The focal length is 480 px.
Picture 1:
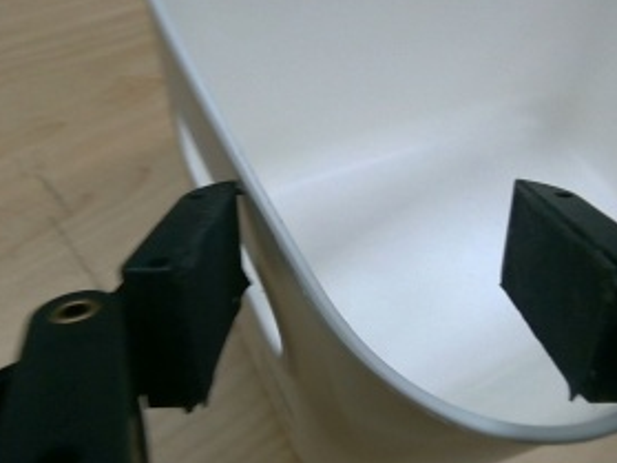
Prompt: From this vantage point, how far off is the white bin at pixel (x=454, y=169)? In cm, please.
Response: 28.2 centimetres

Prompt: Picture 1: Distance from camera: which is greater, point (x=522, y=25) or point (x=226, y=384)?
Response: Point (x=522, y=25)

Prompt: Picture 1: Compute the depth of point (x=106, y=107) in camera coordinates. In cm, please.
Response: 29.7 centimetres

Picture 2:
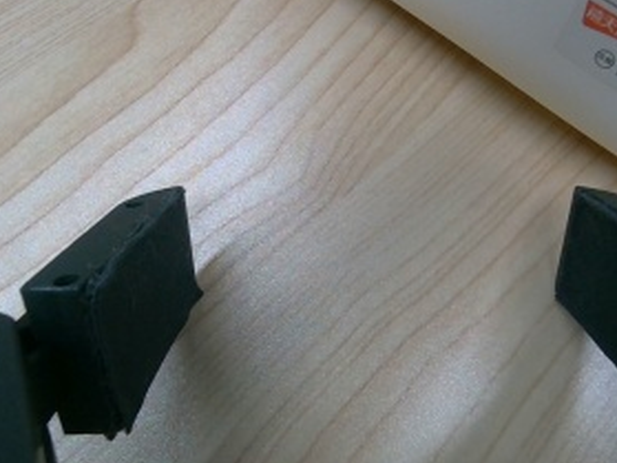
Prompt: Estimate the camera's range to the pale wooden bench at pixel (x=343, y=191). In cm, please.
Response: 11.6 centimetres

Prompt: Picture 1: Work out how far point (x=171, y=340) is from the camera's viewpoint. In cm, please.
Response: 7.6 centimetres

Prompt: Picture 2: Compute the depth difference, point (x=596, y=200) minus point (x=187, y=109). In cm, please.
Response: -4.5 centimetres

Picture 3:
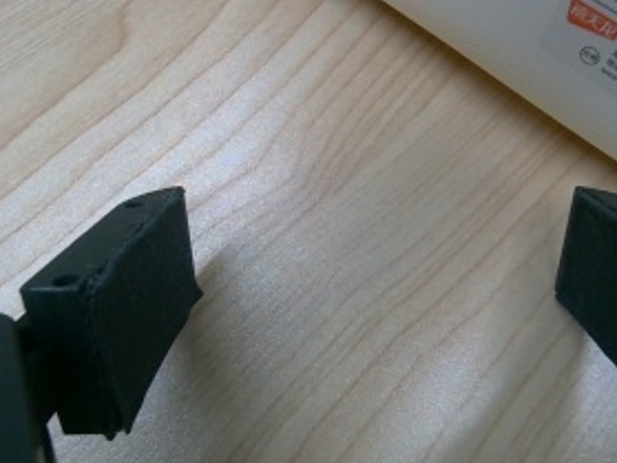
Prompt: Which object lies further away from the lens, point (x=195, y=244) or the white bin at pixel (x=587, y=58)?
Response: Point (x=195, y=244)

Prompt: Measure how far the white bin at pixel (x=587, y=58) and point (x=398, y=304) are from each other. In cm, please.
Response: 6.2 centimetres

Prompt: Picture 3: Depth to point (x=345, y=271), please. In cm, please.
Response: 10.9 centimetres

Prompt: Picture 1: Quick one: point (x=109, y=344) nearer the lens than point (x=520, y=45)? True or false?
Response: True

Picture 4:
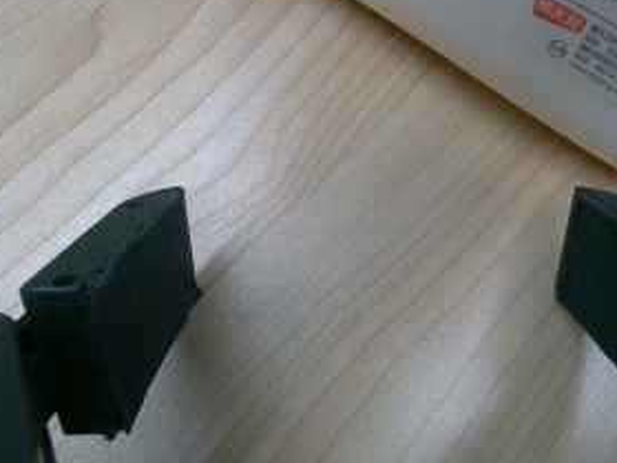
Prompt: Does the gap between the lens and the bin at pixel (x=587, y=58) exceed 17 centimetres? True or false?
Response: False

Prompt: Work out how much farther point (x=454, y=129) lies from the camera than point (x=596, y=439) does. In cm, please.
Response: 3.1 centimetres

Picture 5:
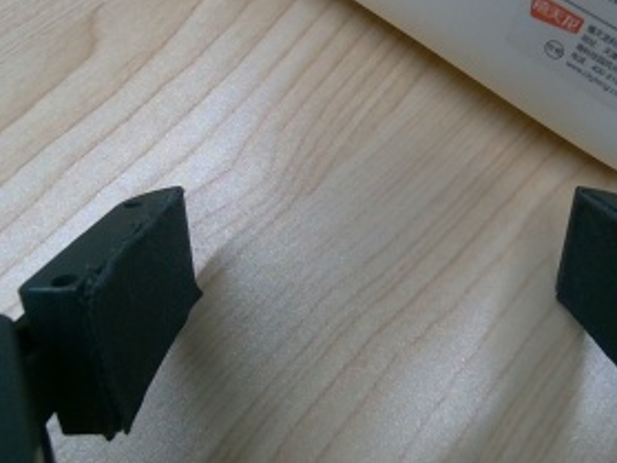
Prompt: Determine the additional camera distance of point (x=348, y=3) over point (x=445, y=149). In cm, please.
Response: 2.1 centimetres

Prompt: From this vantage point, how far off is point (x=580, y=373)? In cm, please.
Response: 9.7 centimetres

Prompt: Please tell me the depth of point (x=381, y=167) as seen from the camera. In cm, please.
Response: 11.9 centimetres

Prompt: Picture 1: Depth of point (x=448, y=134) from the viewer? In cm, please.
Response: 29.0 centimetres

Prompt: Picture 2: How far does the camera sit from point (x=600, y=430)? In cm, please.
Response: 9.2 centimetres

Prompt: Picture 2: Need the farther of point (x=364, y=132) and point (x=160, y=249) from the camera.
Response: Point (x=364, y=132)

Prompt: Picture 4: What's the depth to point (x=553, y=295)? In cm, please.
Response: 10.4 centimetres

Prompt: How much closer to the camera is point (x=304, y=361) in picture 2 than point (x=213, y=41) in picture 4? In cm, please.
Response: 3.7 centimetres

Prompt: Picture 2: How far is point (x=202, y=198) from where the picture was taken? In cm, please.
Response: 11.8 centimetres

